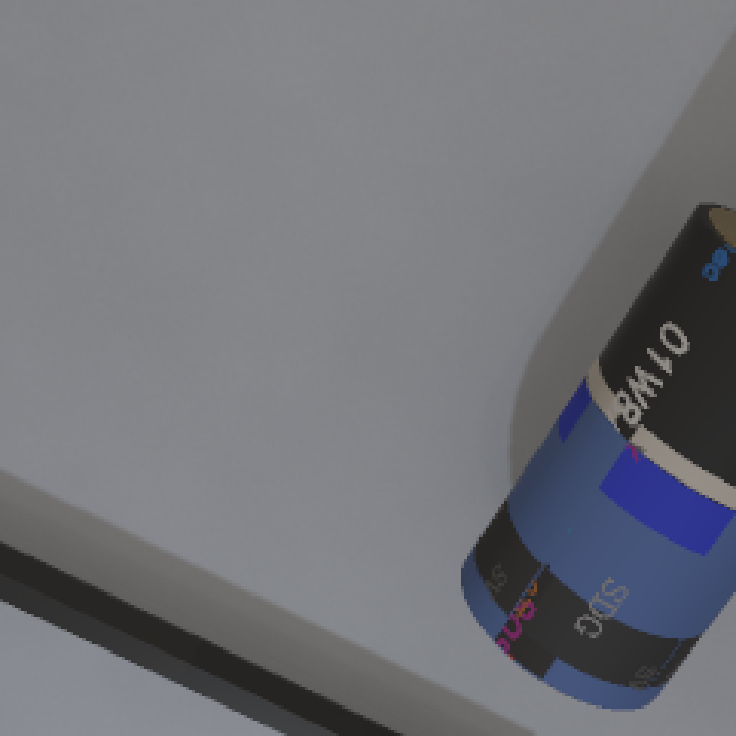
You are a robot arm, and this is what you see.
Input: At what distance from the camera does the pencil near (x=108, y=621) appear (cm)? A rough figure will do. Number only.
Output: 22
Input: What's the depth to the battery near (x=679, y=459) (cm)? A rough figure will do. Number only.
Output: 18
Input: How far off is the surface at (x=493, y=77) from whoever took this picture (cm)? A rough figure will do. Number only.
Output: 19
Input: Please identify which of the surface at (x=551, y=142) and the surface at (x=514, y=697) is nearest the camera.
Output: surface at (x=551, y=142)
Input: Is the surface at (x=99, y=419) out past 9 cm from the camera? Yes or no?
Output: Yes
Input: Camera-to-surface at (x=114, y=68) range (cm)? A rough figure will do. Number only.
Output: 20
